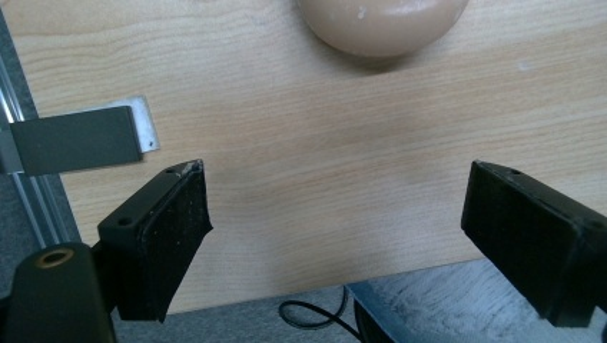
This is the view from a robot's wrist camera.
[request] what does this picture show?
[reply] it's a view down at a light wood surface with a smooth beige oval object near the top, black gripper jaws on both sides, a metal strip at the left and a dark cable below.
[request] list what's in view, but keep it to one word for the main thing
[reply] tabletop
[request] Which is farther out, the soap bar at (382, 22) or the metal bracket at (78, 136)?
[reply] The metal bracket, it's more distant.
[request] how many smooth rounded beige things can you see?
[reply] there's just one.
